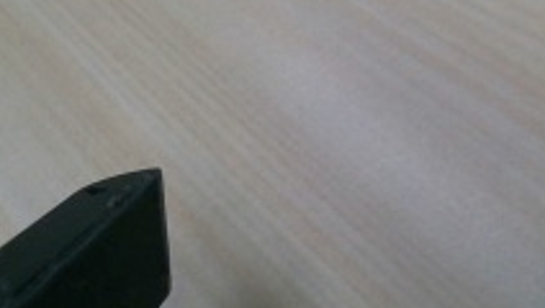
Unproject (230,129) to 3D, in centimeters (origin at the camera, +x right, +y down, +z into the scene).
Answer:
(-0.9, -0.6, 13.1)

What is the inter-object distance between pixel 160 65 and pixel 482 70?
0.078m

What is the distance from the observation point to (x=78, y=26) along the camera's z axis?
152 millimetres

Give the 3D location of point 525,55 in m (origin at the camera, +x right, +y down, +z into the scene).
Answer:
(0.061, -0.024, 0.127)

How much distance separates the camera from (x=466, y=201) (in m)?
0.113

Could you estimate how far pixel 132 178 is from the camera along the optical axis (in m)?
0.083

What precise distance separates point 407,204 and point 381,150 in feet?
0.046

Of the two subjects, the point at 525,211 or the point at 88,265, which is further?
the point at 525,211

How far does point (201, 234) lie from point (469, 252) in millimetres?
55

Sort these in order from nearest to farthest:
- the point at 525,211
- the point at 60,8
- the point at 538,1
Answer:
the point at 525,211, the point at 538,1, the point at 60,8

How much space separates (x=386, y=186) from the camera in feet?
0.387

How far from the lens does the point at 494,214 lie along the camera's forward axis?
111 millimetres

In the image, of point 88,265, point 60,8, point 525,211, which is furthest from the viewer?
point 60,8

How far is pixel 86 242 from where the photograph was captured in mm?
69

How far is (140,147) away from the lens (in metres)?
0.132

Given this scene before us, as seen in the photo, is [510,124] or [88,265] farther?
[510,124]

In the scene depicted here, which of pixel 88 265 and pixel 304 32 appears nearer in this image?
pixel 88 265

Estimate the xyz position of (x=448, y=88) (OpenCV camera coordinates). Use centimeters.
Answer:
(4.1, -1.5, 12.6)

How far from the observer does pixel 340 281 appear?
0.111 meters

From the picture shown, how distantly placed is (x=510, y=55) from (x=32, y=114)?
4.48 inches

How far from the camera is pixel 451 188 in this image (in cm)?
11.5

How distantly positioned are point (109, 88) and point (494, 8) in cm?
9.7
